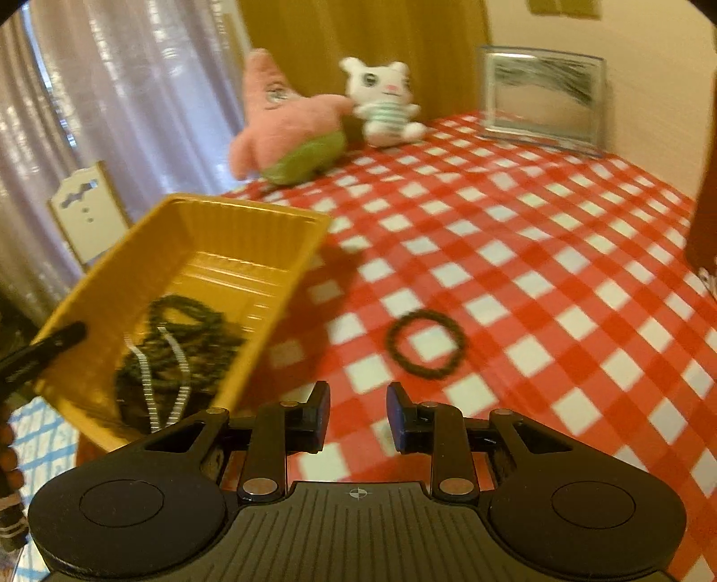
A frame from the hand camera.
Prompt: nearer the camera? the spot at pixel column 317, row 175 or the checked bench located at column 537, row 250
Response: the checked bench located at column 537, row 250

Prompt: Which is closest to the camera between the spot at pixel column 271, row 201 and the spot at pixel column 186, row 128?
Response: the spot at pixel column 271, row 201

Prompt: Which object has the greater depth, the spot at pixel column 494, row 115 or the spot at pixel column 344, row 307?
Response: the spot at pixel column 494, row 115

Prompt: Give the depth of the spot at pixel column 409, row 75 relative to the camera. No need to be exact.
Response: 0.54 m

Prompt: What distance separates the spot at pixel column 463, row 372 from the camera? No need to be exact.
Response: 0.23 m

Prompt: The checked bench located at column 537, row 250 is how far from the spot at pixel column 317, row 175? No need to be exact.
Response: 0.38 m

